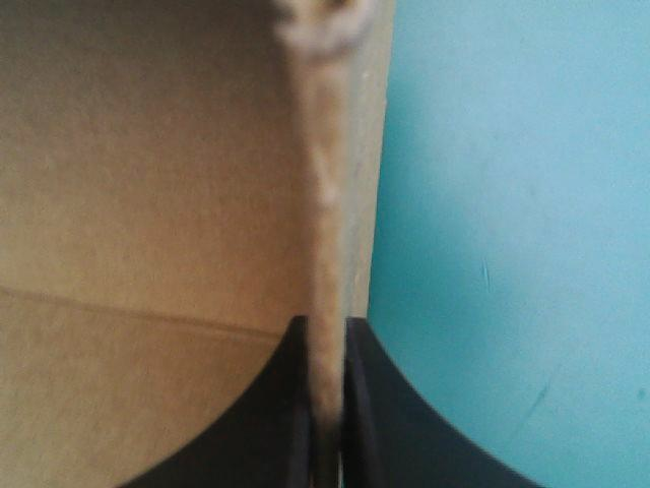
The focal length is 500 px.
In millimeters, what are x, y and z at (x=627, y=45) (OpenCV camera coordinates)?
(120, -69, 200)

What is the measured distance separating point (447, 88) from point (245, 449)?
0.182 metres

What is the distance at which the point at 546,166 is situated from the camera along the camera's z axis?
8.18 inches

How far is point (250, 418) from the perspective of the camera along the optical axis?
0.251 feet

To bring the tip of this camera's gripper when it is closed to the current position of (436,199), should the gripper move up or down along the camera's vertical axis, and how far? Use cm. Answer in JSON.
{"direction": "up", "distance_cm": 4.1}

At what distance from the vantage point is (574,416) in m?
0.207

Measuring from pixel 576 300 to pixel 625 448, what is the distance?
62 mm

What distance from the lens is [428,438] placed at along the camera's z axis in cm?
7.1

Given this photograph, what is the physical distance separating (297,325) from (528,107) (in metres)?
0.150

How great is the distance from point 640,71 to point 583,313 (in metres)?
0.099

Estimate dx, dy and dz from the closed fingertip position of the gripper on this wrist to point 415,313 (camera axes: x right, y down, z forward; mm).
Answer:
(39, 9, 98)

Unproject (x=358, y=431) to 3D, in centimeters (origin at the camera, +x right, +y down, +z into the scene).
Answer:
(0.5, 3.2, 7.8)

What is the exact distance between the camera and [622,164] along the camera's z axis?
0.663 ft

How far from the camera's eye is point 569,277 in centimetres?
20.7

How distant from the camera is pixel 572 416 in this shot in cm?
20.7

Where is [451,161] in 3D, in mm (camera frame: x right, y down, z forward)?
(55, -25, 215)

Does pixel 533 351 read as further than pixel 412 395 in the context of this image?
Yes

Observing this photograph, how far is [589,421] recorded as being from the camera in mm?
206

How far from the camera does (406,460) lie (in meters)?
0.065

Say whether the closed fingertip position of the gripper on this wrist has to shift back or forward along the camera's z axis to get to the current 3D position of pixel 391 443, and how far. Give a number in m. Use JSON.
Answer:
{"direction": "back", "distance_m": 0.053}

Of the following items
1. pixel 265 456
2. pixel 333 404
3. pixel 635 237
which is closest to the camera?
pixel 265 456

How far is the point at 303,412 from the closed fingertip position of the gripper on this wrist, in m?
0.044

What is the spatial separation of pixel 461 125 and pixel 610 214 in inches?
2.71

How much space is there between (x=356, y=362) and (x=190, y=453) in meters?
0.037

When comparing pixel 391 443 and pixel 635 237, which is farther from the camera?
pixel 635 237

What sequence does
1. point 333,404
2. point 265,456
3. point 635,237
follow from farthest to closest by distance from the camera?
point 635,237 > point 333,404 > point 265,456

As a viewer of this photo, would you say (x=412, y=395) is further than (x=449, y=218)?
No
